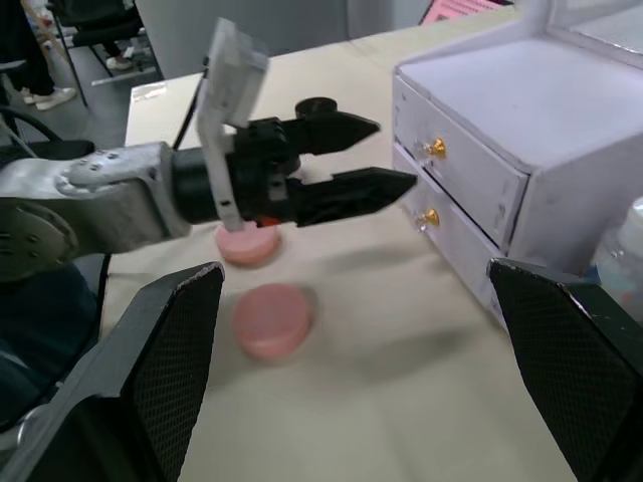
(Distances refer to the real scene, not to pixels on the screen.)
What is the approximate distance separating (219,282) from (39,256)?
18.7 cm

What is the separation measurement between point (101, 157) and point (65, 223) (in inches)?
1.68

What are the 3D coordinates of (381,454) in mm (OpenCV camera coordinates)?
(32, 118, 212)

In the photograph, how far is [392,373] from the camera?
0.247 metres

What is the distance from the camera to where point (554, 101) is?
0.759 feet

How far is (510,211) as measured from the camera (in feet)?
0.681

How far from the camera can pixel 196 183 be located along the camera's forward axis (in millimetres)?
231

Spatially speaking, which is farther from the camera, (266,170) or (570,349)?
(266,170)

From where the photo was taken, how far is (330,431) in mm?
225

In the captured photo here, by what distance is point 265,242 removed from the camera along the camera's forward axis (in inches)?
13.09

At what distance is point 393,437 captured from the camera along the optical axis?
21.8cm

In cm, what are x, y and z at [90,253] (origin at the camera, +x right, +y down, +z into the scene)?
(-14.0, 1.0, 23.8)

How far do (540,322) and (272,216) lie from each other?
0.174 m

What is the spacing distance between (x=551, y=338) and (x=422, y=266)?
0.763 ft

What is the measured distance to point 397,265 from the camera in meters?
0.311

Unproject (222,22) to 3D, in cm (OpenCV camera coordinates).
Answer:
(-4.7, -10.2, 18.6)

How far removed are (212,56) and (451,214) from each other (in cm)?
17.7

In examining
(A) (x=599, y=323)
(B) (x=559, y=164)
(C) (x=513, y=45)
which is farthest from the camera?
(C) (x=513, y=45)

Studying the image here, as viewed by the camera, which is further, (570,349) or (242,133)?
(242,133)

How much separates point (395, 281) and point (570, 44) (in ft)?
0.731

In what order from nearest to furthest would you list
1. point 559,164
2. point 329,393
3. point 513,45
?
point 559,164, point 329,393, point 513,45

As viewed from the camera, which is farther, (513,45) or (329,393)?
(513,45)

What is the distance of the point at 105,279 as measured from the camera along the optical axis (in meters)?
0.338
